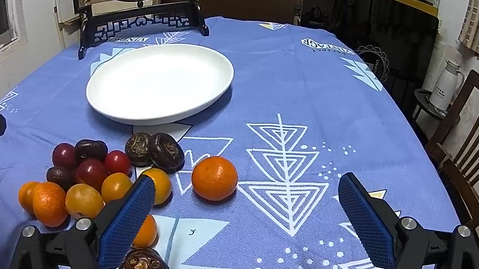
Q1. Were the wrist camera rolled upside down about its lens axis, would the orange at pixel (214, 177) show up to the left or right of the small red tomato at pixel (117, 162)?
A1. Left

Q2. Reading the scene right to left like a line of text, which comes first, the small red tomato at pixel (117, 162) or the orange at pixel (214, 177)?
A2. The orange

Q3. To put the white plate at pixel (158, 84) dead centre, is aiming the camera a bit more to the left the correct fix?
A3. Yes

